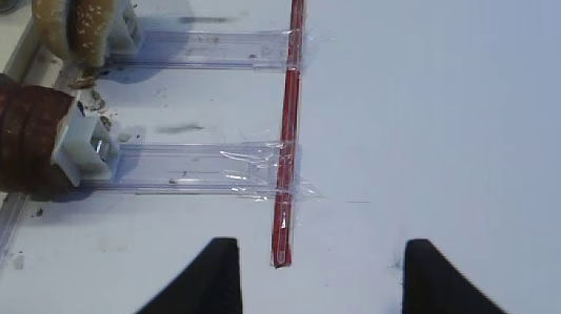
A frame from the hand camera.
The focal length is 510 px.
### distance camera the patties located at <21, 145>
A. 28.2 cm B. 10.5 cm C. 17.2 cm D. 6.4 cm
A

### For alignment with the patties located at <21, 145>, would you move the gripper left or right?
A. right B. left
B

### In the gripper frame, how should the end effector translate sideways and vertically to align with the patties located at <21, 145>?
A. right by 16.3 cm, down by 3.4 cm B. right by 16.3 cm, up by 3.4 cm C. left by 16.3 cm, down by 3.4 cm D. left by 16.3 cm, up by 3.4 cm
C

